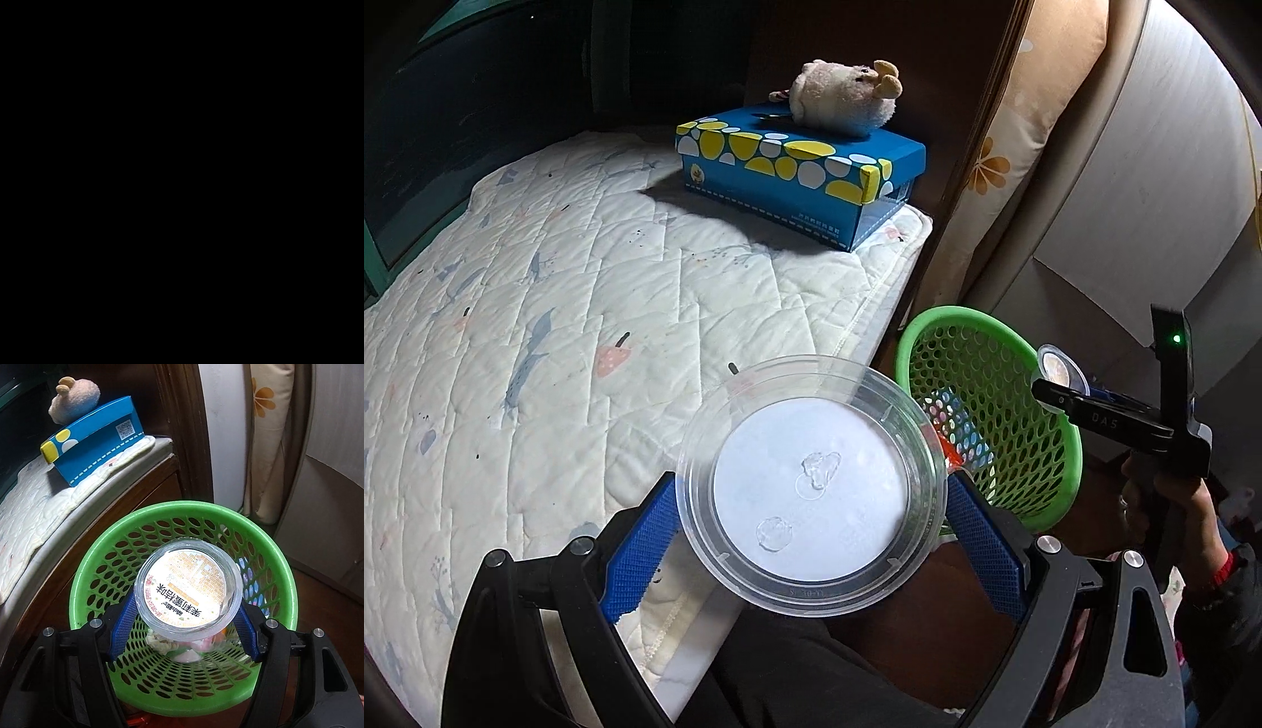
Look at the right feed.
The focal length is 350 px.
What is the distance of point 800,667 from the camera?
8.25 inches

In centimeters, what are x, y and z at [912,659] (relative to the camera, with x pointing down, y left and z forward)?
(62.7, -22.7, 56.1)

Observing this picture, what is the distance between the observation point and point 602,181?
13.83 inches

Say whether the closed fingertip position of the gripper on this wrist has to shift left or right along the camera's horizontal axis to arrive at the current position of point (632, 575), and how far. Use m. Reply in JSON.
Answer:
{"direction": "left", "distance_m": 0.046}

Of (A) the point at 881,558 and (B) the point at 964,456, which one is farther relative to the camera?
(B) the point at 964,456

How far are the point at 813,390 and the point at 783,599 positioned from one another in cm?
7.9

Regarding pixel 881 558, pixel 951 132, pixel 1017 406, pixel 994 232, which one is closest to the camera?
pixel 881 558

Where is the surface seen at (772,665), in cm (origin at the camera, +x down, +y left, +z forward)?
(23.0, 3.2, 20.7)

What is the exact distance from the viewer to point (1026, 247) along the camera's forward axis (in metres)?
0.58

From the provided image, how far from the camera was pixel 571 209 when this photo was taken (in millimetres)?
308

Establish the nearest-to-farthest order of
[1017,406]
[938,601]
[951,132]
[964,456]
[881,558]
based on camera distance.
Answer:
[881,558]
[951,132]
[1017,406]
[964,456]
[938,601]

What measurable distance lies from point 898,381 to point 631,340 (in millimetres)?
214

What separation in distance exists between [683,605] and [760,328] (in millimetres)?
180

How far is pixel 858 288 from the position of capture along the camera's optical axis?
0.897ft

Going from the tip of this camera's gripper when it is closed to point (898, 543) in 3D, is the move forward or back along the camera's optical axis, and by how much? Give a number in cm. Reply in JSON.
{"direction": "back", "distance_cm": 2.1}

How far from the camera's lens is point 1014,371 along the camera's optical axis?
410mm

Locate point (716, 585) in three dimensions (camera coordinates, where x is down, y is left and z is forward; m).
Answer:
(0.103, 0.048, 0.147)

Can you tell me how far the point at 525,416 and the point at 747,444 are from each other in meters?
0.18

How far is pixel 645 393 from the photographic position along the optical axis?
19.8 cm

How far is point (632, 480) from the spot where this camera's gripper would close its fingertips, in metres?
0.10

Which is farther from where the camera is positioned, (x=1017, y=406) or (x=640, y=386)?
(x=1017, y=406)

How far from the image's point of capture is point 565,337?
0.692 ft

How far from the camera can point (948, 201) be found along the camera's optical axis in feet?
1.22

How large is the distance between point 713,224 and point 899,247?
7.19 inches

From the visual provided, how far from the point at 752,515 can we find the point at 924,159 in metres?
0.38

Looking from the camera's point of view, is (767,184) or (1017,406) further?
(1017,406)

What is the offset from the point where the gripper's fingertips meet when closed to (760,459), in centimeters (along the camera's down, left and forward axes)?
(-0.7, 1.9, -0.9)
